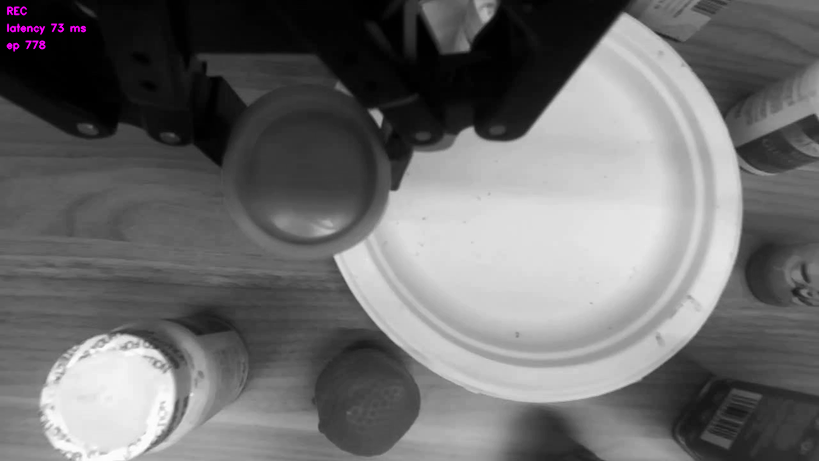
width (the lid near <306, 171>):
53mm
